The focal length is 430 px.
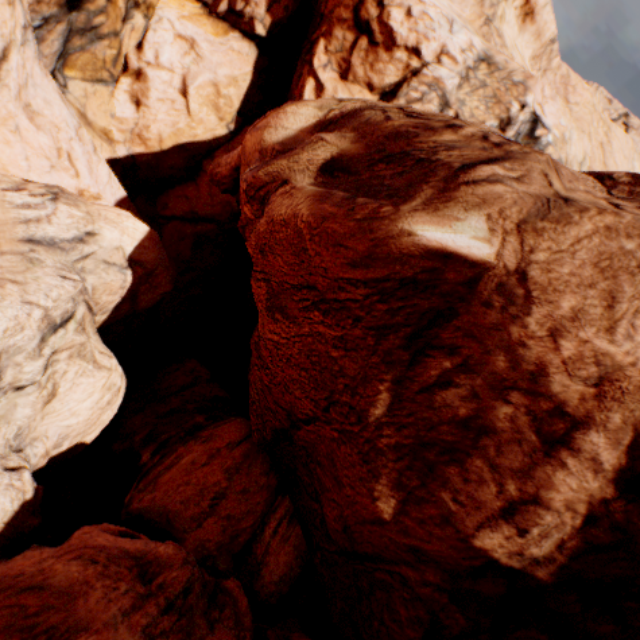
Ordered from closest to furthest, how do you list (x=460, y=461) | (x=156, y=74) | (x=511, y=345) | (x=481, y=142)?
(x=511, y=345) < (x=460, y=461) < (x=481, y=142) < (x=156, y=74)

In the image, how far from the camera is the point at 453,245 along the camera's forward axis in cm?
854

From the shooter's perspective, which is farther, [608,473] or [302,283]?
[302,283]

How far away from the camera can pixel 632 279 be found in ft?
28.1

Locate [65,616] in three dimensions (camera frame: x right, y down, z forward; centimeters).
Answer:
(-366, 426, 576)

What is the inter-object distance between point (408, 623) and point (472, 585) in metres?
1.79

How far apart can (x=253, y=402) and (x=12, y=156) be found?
1080cm

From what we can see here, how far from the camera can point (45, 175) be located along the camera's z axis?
1353 cm

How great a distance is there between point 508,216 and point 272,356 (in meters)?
6.19

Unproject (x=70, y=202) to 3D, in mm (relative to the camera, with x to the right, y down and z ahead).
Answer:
(-6836, -3195, 11319)

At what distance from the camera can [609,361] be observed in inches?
311

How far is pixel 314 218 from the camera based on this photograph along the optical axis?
10.0m

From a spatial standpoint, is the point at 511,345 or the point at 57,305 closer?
the point at 511,345

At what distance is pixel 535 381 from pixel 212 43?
26.9 m

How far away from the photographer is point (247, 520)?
13.6 m

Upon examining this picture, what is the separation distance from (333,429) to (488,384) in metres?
3.62

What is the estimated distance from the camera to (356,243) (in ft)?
29.9

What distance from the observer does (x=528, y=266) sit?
27.4ft

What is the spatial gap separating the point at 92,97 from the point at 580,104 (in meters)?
39.8

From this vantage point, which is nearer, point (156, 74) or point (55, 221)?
point (55, 221)

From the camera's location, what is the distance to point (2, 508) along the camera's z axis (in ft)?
23.9

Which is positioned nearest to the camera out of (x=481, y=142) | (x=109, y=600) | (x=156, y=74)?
(x=109, y=600)

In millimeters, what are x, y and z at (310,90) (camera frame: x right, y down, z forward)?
(-661, -13176, 25337)
